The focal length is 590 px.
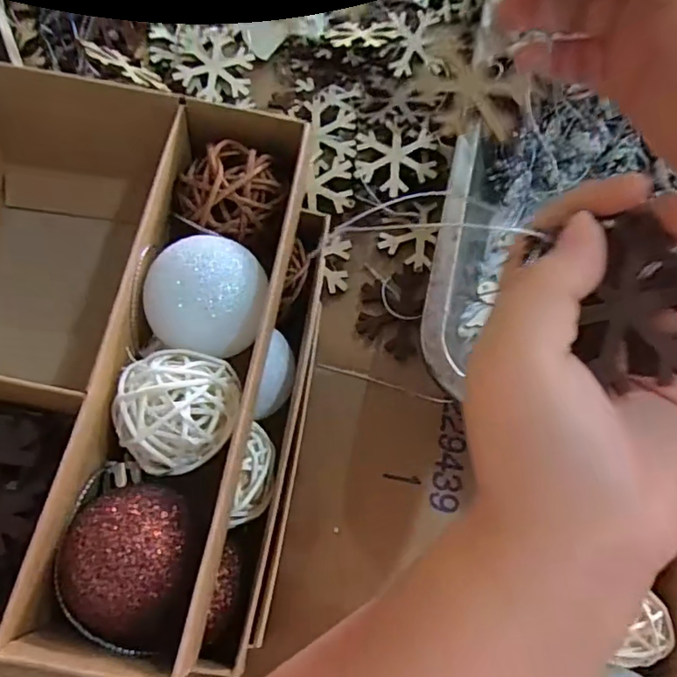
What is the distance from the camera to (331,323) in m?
0.346

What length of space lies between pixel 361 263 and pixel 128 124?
0.603 feet

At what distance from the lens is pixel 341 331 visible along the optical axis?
0.345 m

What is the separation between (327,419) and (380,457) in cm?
3.5

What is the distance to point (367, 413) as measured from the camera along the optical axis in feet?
1.058

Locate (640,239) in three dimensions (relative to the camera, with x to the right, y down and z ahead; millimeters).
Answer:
(90, -30, 177)

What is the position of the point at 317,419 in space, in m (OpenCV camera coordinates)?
(-0.011, 0.043, 0.317)

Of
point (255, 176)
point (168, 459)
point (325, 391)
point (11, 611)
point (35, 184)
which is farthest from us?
point (325, 391)

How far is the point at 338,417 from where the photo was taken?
319mm

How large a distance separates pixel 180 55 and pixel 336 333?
22.8 cm

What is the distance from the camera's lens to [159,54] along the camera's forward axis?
1.337ft

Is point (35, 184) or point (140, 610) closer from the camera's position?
point (140, 610)

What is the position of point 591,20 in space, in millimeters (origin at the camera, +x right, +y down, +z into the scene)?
(96, -121, 225)

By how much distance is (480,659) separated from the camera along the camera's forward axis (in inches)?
6.96

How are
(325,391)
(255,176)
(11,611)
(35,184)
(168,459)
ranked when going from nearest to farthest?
(11,611)
(168,459)
(255,176)
(35,184)
(325,391)

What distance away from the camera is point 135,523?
146 mm

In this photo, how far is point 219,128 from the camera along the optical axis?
0.196m

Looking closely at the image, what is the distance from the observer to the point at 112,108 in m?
0.198

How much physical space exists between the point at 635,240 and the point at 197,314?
0.434ft

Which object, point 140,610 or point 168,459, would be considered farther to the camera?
point 168,459

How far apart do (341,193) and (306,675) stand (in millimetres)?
262

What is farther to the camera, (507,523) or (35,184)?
(35,184)

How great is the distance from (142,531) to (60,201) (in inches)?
5.24
